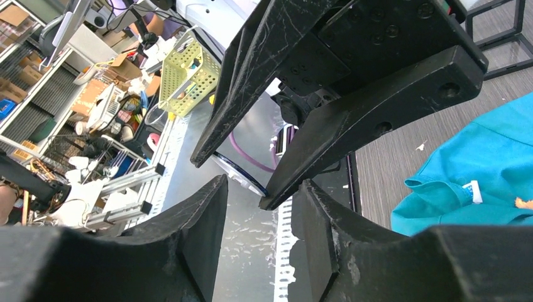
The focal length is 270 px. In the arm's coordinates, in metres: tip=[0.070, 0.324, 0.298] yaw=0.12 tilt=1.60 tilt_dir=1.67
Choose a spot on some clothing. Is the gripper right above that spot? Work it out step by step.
Clothing: at (485, 155)
Where the gripper would land: (271, 191)
Error right in the picture ≈ 0.181 m
Error up in the picture ≈ 0.145 m
Picture right, in the arm's axes = (cos(yaw), sin(yaw)) = (cos(0.12), sin(0.12)) = (0.993, 0.120)
Picture up, in the arm's axes = (-sin(yaw), cos(yaw)) = (-0.120, 0.993)
Move = error right × picture right + error up × picture up = 0.181 × (0.993, 0.120) + 0.145 × (-0.120, 0.993) = (0.162, 0.166) m
Goal = tip + move = (0.070, 0.324) + (0.162, 0.166) = (0.232, 0.490) m
Distance to move = √(0.162² + 0.166²) = 0.232 m
Lined up (within 0.02 m)? 0.232 ≥ 0.02, so no
